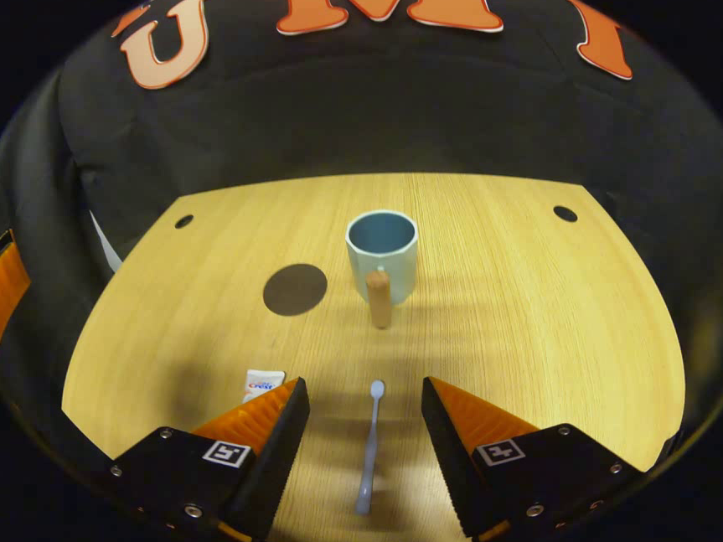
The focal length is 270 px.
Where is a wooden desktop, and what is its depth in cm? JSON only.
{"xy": [534, 321], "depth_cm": 26.4}
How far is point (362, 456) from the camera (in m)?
0.190
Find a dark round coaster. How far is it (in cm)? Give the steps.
Location: (295, 290)
Opposite edges: (263, 300), (326, 279)
Span in the image = √((326 - 263)² + (300 - 279)²) = 66 px
Actual span ≈ 9.2 cm
Depth = focal length × actual span / span in the image = 270 × 9.2 / 66 = 37.6 cm
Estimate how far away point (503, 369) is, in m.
0.231
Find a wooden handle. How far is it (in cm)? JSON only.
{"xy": [379, 299], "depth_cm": 24.9}
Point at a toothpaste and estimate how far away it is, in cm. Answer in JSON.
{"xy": [263, 383], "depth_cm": 24.7}
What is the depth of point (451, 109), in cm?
40.6
